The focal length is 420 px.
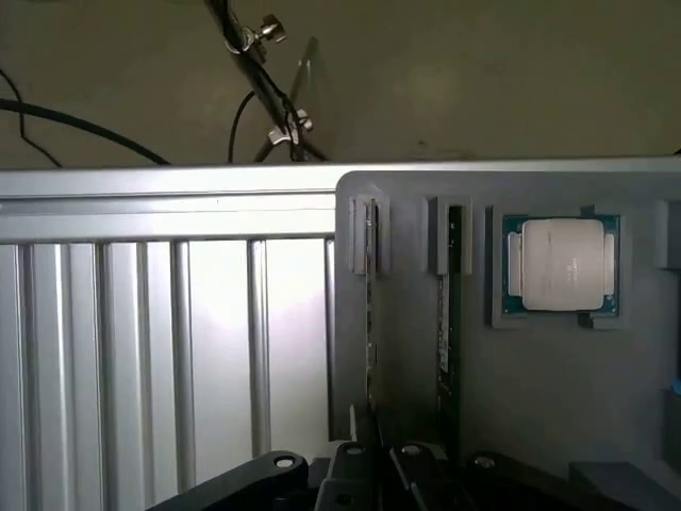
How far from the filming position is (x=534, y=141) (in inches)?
42.30

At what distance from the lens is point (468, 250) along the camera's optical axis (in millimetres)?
182

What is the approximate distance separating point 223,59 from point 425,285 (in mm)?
1085

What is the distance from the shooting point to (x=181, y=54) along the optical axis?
108.6 cm

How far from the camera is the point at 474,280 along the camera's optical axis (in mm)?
203

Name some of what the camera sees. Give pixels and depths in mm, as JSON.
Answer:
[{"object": "square metal-capped chip", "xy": [561, 264], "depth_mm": 190}, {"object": "grey tray", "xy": [554, 405], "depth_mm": 205}, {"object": "desk", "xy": [160, 351], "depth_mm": 216}]

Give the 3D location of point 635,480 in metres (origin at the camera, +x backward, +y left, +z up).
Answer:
(-0.192, -0.137, -0.102)

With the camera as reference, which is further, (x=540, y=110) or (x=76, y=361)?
(x=540, y=110)

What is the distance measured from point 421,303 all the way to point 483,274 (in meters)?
0.033

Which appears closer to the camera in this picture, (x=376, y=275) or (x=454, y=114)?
(x=376, y=275)

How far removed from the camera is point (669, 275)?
203 mm

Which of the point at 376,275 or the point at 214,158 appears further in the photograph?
the point at 214,158

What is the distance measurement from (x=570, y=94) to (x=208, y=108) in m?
0.942

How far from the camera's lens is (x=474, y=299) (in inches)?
8.01

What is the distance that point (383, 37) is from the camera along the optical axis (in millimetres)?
1073

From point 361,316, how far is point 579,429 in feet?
0.400

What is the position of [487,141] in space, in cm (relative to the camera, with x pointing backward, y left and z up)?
(-107.5, -38.2, 30.8)

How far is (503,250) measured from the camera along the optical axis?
0.194 m
